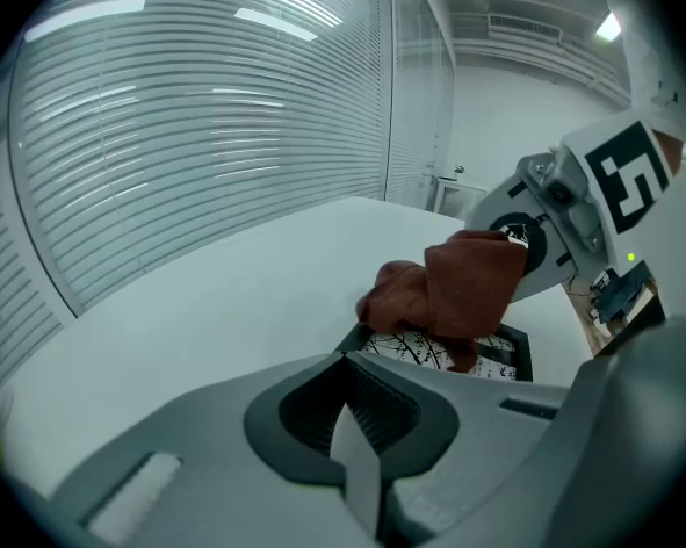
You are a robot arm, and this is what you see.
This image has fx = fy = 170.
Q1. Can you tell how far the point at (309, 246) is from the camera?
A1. 295 mm

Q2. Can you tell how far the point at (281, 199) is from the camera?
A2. 405 mm

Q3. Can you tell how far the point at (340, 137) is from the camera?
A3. 465 mm

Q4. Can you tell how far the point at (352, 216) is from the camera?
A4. 433 mm

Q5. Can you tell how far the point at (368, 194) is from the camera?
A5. 714 mm

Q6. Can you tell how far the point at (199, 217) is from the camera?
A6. 270 mm

